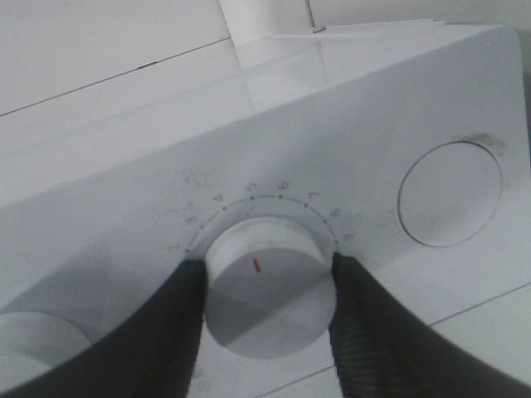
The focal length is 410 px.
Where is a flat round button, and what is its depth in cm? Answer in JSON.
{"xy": [450, 192], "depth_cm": 13.4}
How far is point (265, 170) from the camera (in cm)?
12.0
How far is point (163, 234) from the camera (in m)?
0.121
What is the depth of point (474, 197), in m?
0.136
